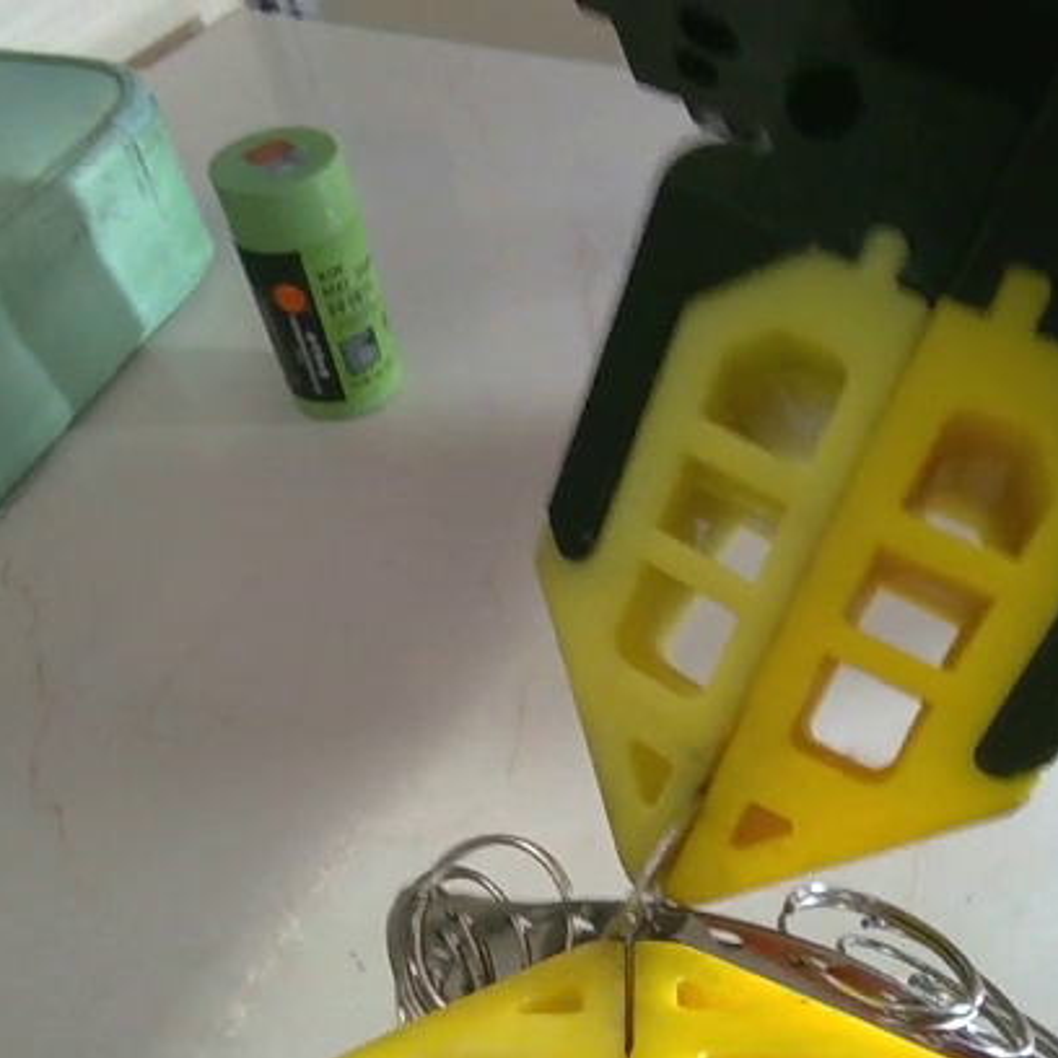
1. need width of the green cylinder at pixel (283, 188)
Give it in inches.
1.9 inches
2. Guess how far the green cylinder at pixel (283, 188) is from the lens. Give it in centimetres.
36.4 centimetres
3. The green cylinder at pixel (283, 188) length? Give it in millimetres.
115 millimetres
